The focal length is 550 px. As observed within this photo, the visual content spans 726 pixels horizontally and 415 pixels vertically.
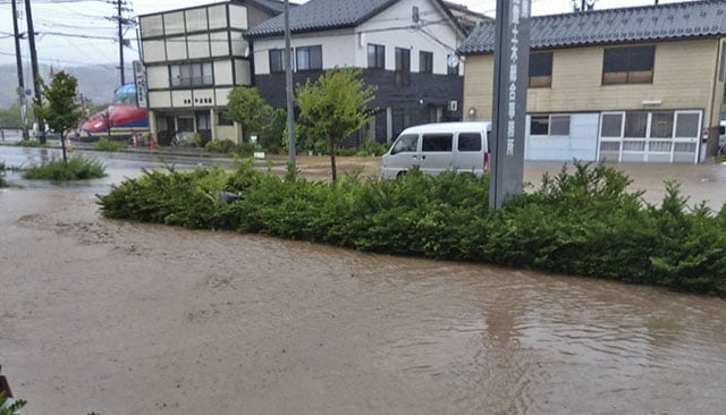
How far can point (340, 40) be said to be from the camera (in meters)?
26.5

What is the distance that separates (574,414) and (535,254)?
11.0ft

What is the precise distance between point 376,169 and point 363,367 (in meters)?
16.6

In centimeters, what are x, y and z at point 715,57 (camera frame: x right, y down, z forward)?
(1284, -548, 1994)

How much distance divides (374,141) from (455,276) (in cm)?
2151

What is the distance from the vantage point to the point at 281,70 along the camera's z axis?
28.8m

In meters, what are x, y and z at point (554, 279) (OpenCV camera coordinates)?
(2.28, 0.86, 6.56)

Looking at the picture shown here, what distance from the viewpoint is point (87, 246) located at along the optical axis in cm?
857

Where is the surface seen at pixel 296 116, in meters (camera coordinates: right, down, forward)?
(-3.37, -4.64, 27.67)

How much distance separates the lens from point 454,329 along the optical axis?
203 inches

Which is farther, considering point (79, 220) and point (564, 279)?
point (79, 220)

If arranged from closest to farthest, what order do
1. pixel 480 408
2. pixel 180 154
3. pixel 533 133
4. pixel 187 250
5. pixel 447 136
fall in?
pixel 480 408, pixel 187 250, pixel 447 136, pixel 533 133, pixel 180 154

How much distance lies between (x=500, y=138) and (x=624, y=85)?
1651cm

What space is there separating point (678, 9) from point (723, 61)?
119 inches

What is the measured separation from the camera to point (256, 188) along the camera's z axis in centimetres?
1009

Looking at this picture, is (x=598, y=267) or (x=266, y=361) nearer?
(x=266, y=361)

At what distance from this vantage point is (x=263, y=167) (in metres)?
22.4

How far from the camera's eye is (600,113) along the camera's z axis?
2212 cm

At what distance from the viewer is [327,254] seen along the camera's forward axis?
7901 mm

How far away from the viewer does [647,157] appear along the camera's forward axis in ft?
71.2

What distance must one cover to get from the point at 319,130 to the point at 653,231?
8.00 m

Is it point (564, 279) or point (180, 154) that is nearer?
point (564, 279)

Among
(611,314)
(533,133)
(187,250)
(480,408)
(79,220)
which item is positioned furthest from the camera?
(533,133)
